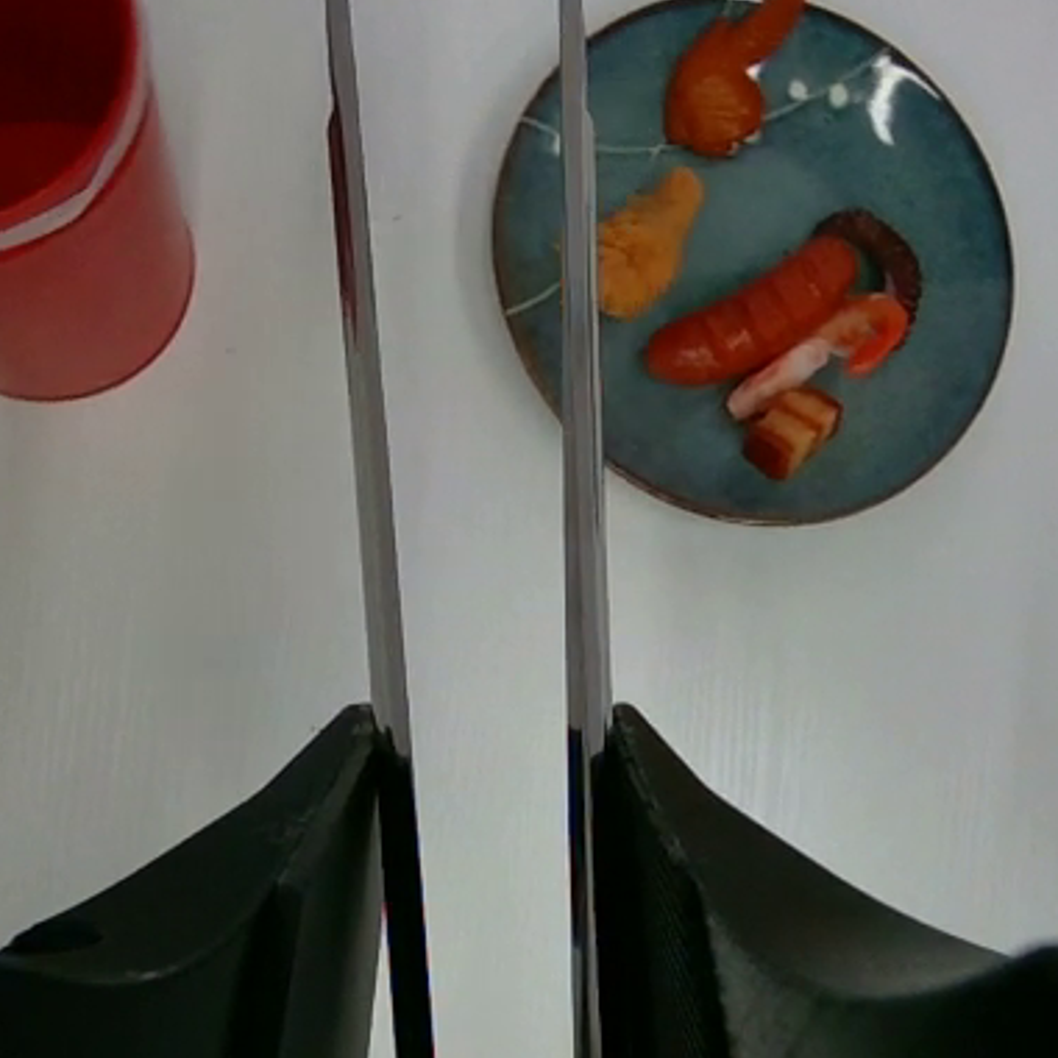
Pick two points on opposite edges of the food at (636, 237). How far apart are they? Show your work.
Real size ~ 3.1 cm
Edge pixels: (603, 226), (682, 253)
Size in pixels = sqrt((682 - 603)**2 + (253 - 226)**2) = 83 px
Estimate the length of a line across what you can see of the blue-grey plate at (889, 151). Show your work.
Real size ~ 19.8 cm
Edge pixels: (795, 31), (815, 521)
Size in pixels = sqrt((815 - 795)**2 + (521 - 31)**2) = 490 px
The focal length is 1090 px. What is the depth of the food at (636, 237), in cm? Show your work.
Depth = focal length * real size / size in pixels = 1090 * 3.1 / 83 = 40.7 cm
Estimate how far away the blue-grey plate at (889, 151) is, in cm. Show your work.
Depth = focal length * real size / size in pixels = 1090 * 19.8 / 490 = 44.0 cm
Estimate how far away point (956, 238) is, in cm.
43.8
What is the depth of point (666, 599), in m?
0.426
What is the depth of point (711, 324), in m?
0.403
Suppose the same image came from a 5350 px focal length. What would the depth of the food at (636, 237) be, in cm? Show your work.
Depth = focal length * real size / size in pixels = 5350 * 3.1 / 83 = 199.8 cm
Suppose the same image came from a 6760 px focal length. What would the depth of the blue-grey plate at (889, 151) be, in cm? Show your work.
Depth = focal length * real size / size in pixels = 6760 * 19.8 / 490 = 273.2 cm
